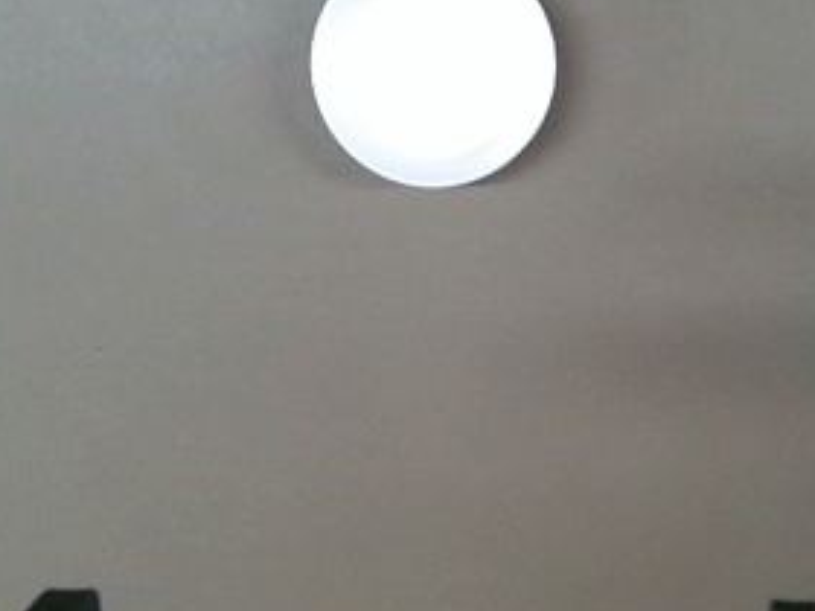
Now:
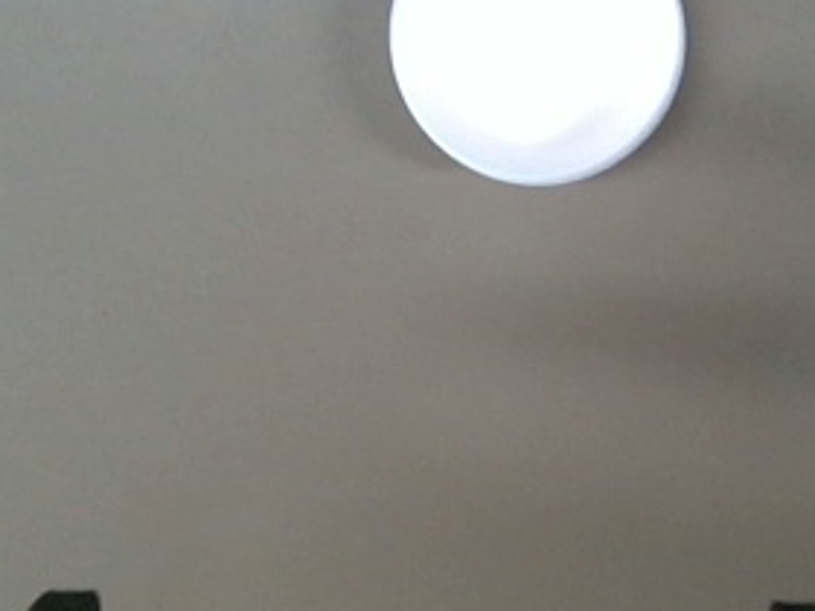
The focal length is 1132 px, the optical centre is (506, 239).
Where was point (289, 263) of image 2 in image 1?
[253, 284]
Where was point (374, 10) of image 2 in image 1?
[299, 58]
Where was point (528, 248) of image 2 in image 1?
[456, 248]
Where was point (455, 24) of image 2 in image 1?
[367, 62]
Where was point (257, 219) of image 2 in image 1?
[222, 250]
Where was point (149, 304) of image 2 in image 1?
[137, 334]
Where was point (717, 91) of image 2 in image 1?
[600, 94]
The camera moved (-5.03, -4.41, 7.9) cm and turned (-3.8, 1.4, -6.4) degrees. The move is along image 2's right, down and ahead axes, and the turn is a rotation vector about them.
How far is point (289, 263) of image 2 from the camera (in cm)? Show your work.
Same point in image 1: (253, 284)
Lens distortion: small
Without the rotation = (253, 284) rotated by (3.8, -1.4, 6.4) degrees = (224, 179)
Parallax in y = 179 - 263 = -84 px
Pixels from centre = 179 - 239 = -60 px
Depth = (focal length * move down - pixels from centre * move ahead) / parallax = (1132 * (-4.41) - (-60) * 7.9) / (-84) = (-4992.12 - (-474)) / (-84) = -4518.12 / (-84) = 53.8 cm
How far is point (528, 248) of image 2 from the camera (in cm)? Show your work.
Same point in image 1: (456, 248)
Lens distortion: small
Without the rotation = (456, 248) rotated by (3.8, -1.4, 6.4) degrees = (432, 166)
Parallax in x = 432 - 528 = -96 px
Pixels from centre = 432 - 506 = -74 px
Depth = (focal length * move right - pixels from centre * move ahead) / parallax = (1132 * (-5.03) - (-74) * 7.9) / (-96) = (-5693.96 - (-584.6)) / (-96) = -5109.36 / (-96) = 53.2 cm
